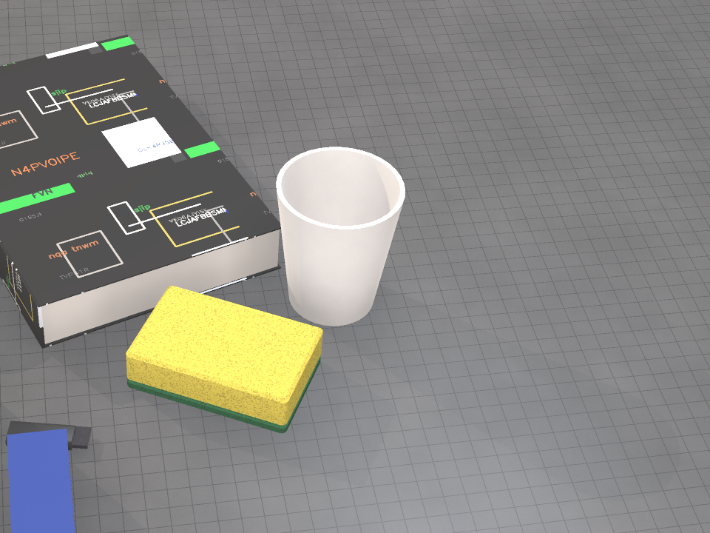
How wide do my fingers need to spread to hold the sponge at (x=225, y=358) in inches? Just the number.
2.7
distance camera the sponge at (x=225, y=358)
Measure in inches. Just the number.
33.5
Before I go further, how long is the sponge at (x=225, y=358) in inches? Just the number.
4.1
What's the cup's width in inches? Just the number.
2.7
what depth is the cup at
Measure in inches. Just the number.
34.1
Compute the real length of the cup. Measure in inches. Just the number.
4.3
